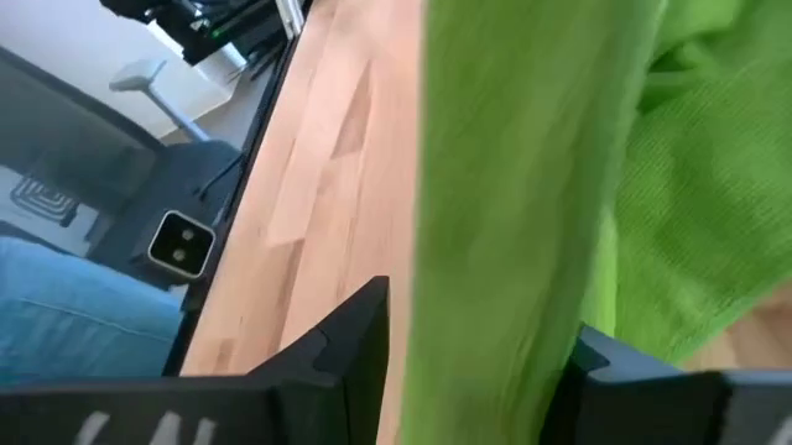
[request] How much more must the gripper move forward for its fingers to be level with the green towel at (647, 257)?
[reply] 4.2 cm along the approach axis.
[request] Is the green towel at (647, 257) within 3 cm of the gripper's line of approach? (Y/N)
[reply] N
